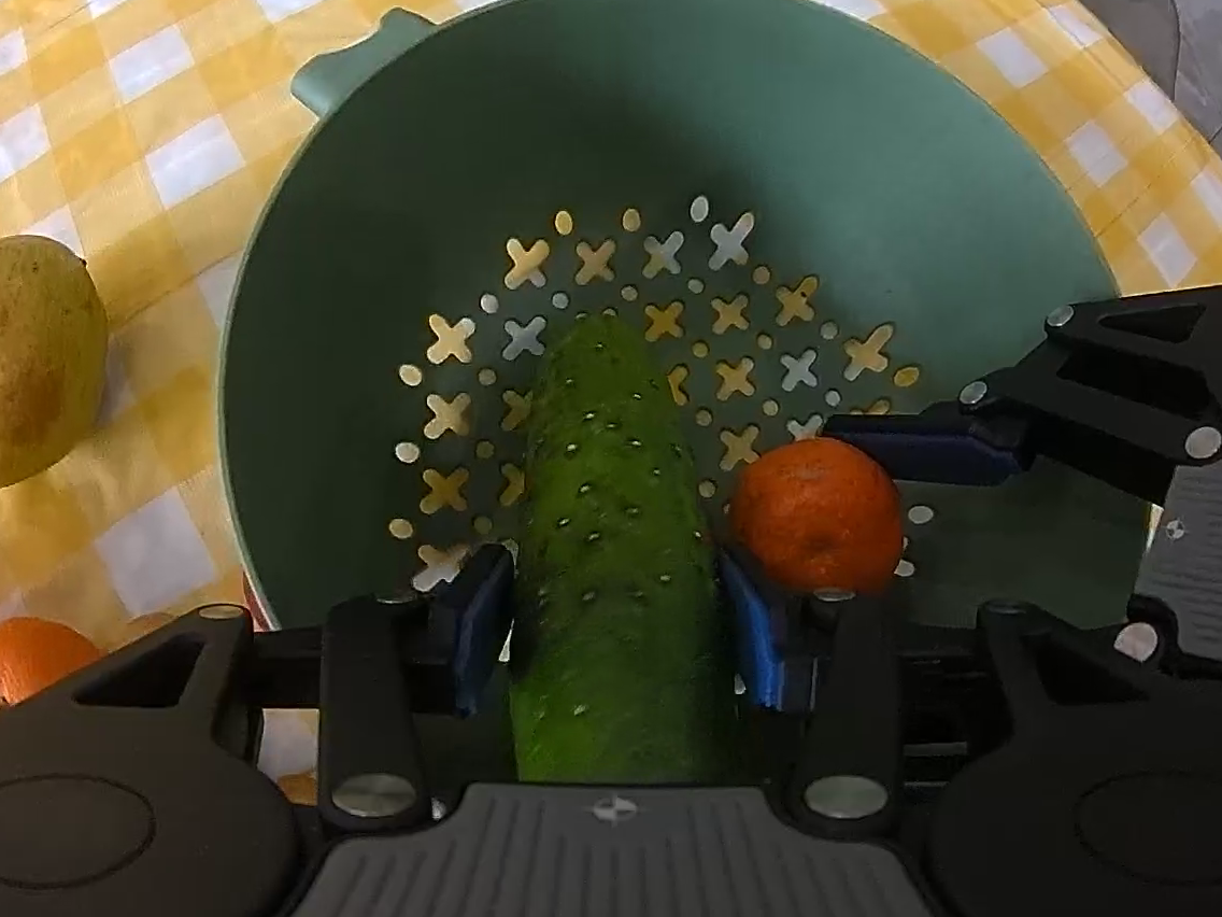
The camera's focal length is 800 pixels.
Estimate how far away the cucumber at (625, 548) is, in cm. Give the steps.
True span ≈ 3.3 cm
Edge pixels: (520, 548), (712, 548)
Span in the image = 712 - 520 = 192 px
Depth = focal length · true span / span in the image = 800 · 3.3 / 192 = 13.8 cm
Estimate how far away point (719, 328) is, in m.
0.23
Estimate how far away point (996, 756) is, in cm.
6.2
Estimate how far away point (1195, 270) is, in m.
0.28
